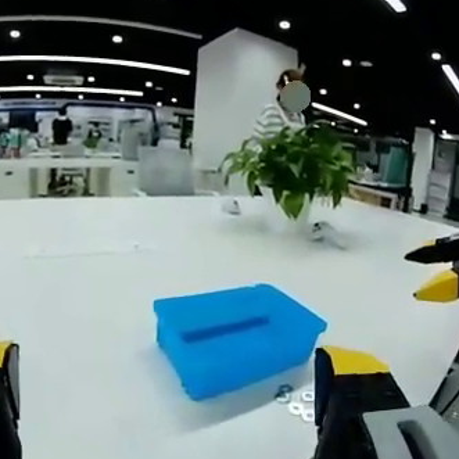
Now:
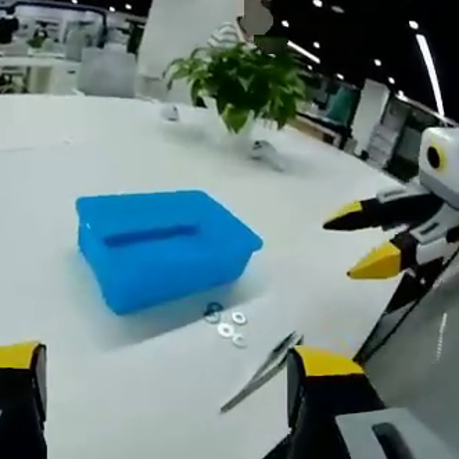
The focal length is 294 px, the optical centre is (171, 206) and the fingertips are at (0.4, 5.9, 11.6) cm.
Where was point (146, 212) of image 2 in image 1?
[217, 309]
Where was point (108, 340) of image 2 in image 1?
[187, 423]
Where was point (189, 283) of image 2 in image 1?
[261, 369]
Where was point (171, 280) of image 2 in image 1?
[243, 368]
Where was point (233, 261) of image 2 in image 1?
[301, 345]
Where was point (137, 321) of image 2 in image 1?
[214, 405]
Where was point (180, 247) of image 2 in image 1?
[252, 338]
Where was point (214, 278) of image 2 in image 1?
[284, 362]
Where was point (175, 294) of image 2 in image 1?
[249, 380]
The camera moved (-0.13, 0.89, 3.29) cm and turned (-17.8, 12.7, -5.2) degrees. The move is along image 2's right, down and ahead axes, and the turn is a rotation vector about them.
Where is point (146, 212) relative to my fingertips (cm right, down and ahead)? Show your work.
In image 1: (217, 309)
Lens distortion: small
Without the rotation = (217, 309) rotated by (17.8, -12.7, 5.2) degrees = (145, 214)
Parallax in y = 214 − 212 = 2 px, too small to triangulate
Depth ≈ 33.7 cm
Right of the camera = (x − centre x) × depth ÷ focal length = (146 − 171) × 33.7 ÷ 294 = -2.9 cm
Down from the camera = (y − centre y) × depth ÷ focal length = (212 − 206) × 33.7 ÷ 294 = 0.7 cm
Offset = (right, down, depth) − fingertips = (-2.9, 0.7, 33.7) − (0.4, 5.9, 11.6) = (-3.3, -5.2, 22.1) cm
If I closed now, would that point be between the fingertips? no
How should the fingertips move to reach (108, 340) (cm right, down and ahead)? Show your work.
In image 1: (187, 423)
Lens distortion: too large to triangulate
Depth ≈ 21.4 cm
Right of the camera ≈ -5.0 cm
Down from the camera ≈ 10.7 cm
Offset = (right, down, depth) − fingertips = (-5.0, 10.7, 21.4) − (0.4, 5.9, 11.6) = (-5.4, 4.8, 9.8) cm
If I closed now, would that point be between the fingertips? no
